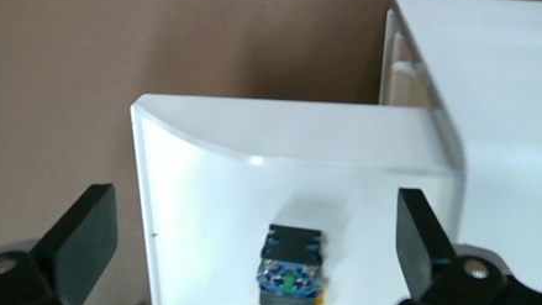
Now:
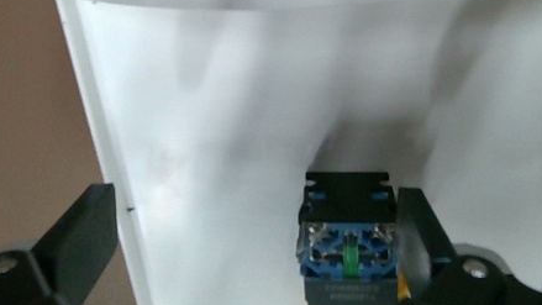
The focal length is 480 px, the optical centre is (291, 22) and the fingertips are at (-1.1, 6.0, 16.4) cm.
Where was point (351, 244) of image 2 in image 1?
[289, 275]
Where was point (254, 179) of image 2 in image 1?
[236, 224]
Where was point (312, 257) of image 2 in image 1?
[266, 279]
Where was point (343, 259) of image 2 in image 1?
[284, 283]
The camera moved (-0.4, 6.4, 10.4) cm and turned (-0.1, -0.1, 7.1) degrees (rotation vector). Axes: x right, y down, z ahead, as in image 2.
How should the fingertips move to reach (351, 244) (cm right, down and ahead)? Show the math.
Match in image 1: (289, 275)
Lens distortion: small, but the shift is too small to rely on once the turn is undone
Depth by eye ≈ 16.0 cm
Right of the camera = (x − centre x) × depth ÷ focal length = (351 − 291) × 16.0 ÷ 480 = 2.0 cm
Down from the camera = (y − centre y) × depth ÷ focal length = (244 − 22) × 16.0 ÷ 480 = 7.4 cm
Offset = (right, down, depth) − fingertips = (2.0, 7.4, 16.0) − (-1.1, 6.0, 16.4) = (3.1, 1.4, -0.4) cm
Would the fingertips close on that exact spot? maybe
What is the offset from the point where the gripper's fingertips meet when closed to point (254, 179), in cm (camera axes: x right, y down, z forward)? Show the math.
Match in image 1: (236, 224)
Lens distortion: small
With the camera's turn undone = (236, 224) rotated by (0.1, 0.1, -7.1) degrees = (262, 228)
Disparity in y = 228 − 179 = 49 px
Pixels from centre = 228 − 22 = 206 px
Depth = (focal length × move down − pixels from centre × move ahead) ÷ disparity = (480 × 6.4 − 206 × 10.4) ÷ 49 = (3072 − 2142.4) ÷ 49 = 929.6 ÷ 49 = 19.0 cm
Right of the camera = (x − centre x) × depth ÷ focal length = (254 − 291) × 19.0 ÷ 480 = -1.5 cm
Down from the camera = (y − centre y) × depth ÷ focal length = (179 − 22) × 19.0 ÷ 480 = 6.2 cm
Offset = (right, down, depth) − fingertips = (-1.5, 6.2, 19.0) − (-1.1, 6.0, 16.4) = (-0.4, 0.2, 2.6) cm
Would the fingertips close on that exact spot? no
